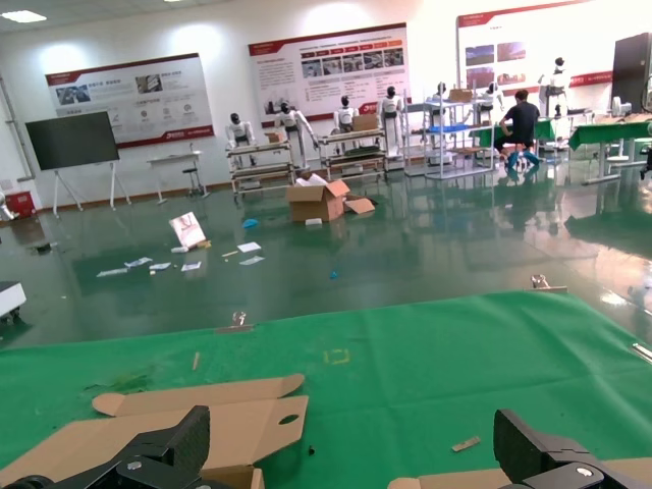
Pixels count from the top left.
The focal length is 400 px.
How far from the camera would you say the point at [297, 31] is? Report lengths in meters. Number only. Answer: 6.53
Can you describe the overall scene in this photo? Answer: A large room with a shiny green floor has several humanoid robots standing along the back wall, near shelves and big information posters. A person in dark clothes is crouching or sitting toward the right, and papers and an open cardboard box are scattered on the floor. In the foreground, black gripper parts and pieces of cardboard appear over a green-covered surface.
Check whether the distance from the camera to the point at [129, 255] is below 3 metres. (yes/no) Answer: no
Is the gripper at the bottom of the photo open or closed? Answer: Open
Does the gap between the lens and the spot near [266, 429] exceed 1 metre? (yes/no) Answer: no
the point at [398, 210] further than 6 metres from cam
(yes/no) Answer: no
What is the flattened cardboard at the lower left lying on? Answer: The flattened cardboard is lying on a green cloth-like covering.
